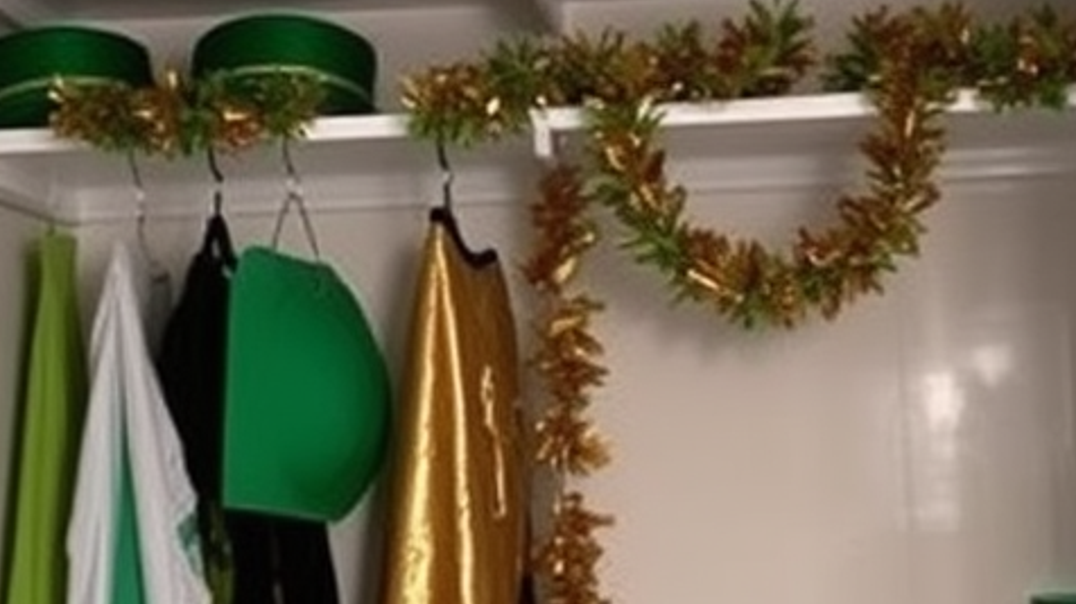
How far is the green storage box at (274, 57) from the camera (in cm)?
271.7
